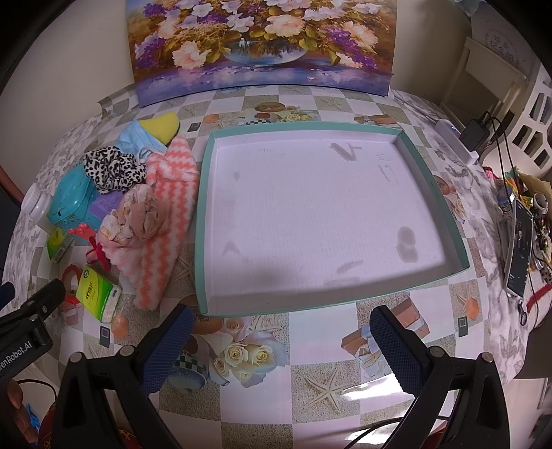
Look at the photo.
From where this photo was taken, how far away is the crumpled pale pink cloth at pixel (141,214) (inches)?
about 7.9 inches

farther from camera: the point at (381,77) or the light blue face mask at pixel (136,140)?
the point at (381,77)

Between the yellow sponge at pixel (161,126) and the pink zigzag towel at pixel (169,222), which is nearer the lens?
the pink zigzag towel

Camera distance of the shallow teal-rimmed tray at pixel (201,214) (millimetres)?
about 201 millimetres

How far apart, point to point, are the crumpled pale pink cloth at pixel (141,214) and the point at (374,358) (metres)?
about 0.286 metres

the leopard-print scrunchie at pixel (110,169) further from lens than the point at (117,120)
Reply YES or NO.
NO

